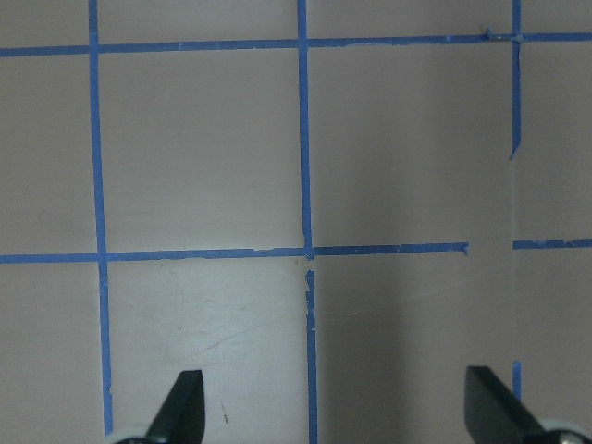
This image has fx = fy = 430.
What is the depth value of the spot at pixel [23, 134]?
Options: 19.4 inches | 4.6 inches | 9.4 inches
19.4 inches
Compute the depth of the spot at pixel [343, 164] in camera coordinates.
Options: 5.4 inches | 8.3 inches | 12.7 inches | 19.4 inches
19.4 inches
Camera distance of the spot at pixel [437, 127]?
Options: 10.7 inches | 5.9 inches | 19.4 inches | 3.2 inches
19.4 inches
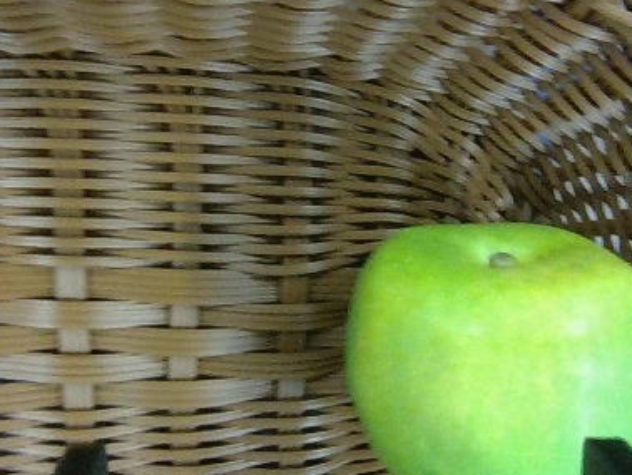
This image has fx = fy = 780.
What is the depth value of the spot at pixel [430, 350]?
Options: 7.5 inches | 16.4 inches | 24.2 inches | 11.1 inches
7.5 inches
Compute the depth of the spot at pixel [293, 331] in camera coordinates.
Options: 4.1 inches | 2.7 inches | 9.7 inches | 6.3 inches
9.7 inches
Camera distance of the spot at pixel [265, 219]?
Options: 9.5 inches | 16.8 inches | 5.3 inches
9.5 inches
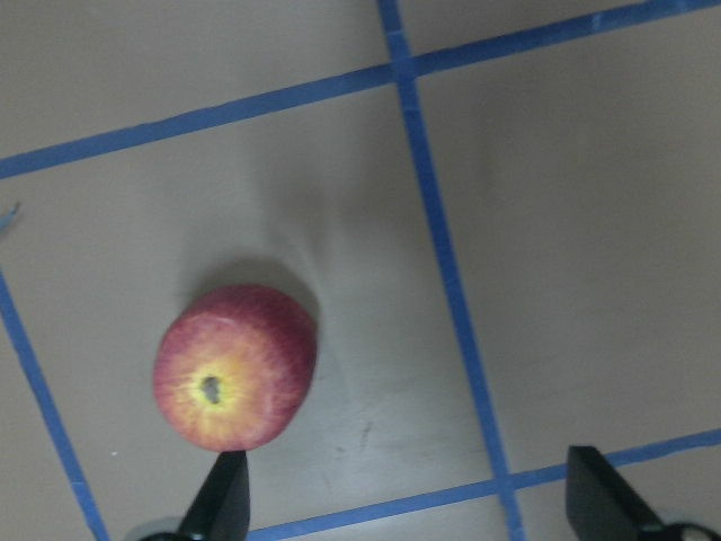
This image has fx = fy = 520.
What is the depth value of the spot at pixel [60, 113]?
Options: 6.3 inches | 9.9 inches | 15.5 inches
9.9 inches
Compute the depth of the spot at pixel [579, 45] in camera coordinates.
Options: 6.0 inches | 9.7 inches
9.7 inches
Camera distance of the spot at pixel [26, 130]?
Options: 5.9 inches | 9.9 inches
9.9 inches
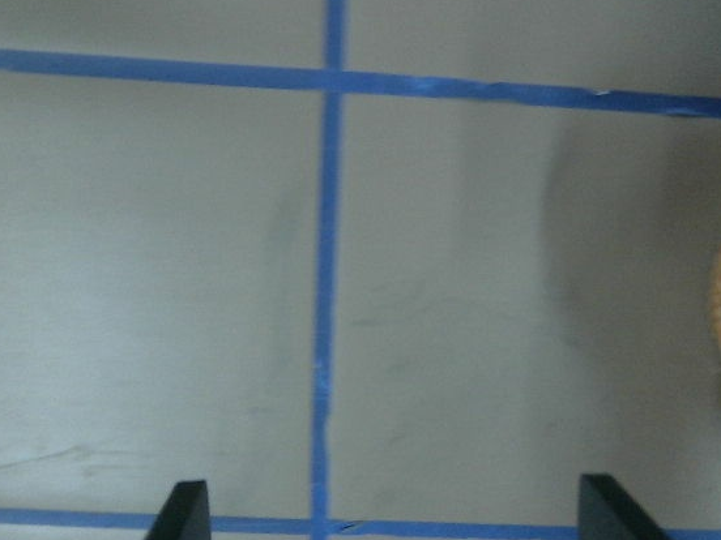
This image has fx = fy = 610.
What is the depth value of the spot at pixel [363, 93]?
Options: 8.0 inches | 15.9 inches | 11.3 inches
11.3 inches
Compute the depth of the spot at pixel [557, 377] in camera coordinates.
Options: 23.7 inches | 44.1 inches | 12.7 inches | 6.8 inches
12.7 inches
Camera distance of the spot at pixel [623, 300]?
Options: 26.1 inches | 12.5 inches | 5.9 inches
12.5 inches
